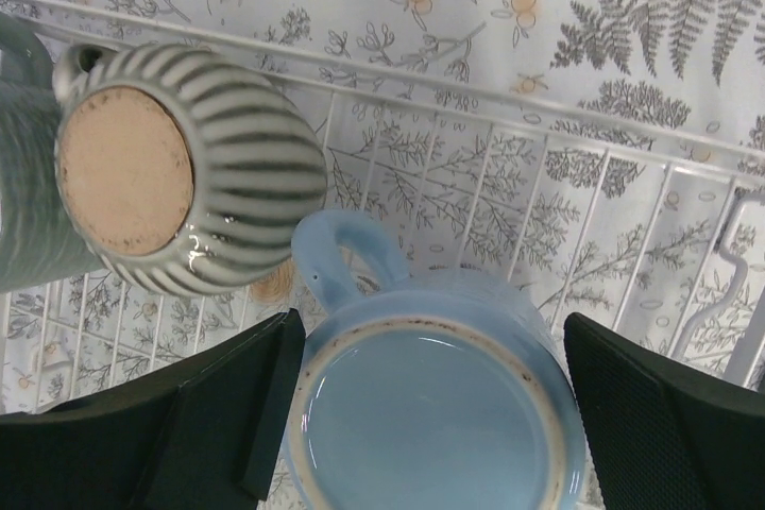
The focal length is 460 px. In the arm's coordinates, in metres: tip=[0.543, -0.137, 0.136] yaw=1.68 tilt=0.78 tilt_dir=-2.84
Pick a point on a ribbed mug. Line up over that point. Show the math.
Ribbed mug: pixel (198, 181)
Spot straight below the gripper: (431, 317)
Error right in the picture ≈ -0.082 m
Error up in the picture ≈ 0.044 m
Picture right, in the arm's axes = (cos(yaw), sin(yaw)) = (cos(1.68), sin(1.68)) = (-0.109, 0.994)
Picture up, in the arm's axes = (-sin(yaw), cos(yaw)) = (-0.994, -0.109)
Move = error right × picture right + error up × picture up = -0.082 × (-0.109, 0.994) + 0.044 × (-0.994, -0.109) = (-0.035, -0.086) m
Target = tip + move = (0.543, -0.137) + (-0.035, -0.086) = (0.508, -0.223) m
Distance to move = √((-0.035)² + (-0.086)²) = 0.093 m
Lined up before the move (within 0.02 m)? 0.093 ≥ 0.02, so no
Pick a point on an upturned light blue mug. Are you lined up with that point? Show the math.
Upturned light blue mug: pixel (431, 425)
Spot straight below the gripper: (431, 317)
Error right in the picture ≈ 0.004 m
Error up in the picture ≈ -0.029 m
Picture right, in the arm's axes = (cos(yaw), sin(yaw)) = (cos(1.68), sin(1.68)) = (-0.109, 0.994)
Picture up, in the arm's axes = (-sin(yaw), cos(yaw)) = (-0.994, -0.109)
Move = error right × picture right + error up × picture up = 0.004 × (-0.109, 0.994) + (-0.029) × (-0.994, -0.109) = (0.028, 0.007) m
Target = tip + move = (0.543, -0.137) + (0.028, 0.007) = (0.571, -0.130) m
Distance to move = √(0.028² + 0.007²) = 0.029 m
Lined up (within 0.02 m)? 0.029 ≥ 0.02, so no
